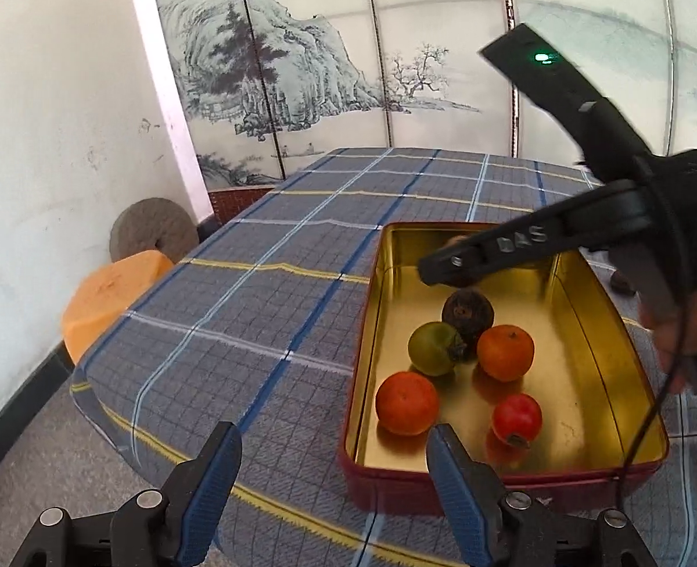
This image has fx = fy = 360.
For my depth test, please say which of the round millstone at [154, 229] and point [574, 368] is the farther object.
the round millstone at [154, 229]
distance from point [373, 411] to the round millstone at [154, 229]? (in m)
~1.572 m
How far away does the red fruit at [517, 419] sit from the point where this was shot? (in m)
~0.172 m
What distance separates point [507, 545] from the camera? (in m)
~0.055 m
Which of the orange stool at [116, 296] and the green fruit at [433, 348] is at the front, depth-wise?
the green fruit
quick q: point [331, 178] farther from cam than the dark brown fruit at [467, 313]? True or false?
true
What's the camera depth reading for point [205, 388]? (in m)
~0.248 m
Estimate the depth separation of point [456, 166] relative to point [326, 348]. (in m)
~0.342 m
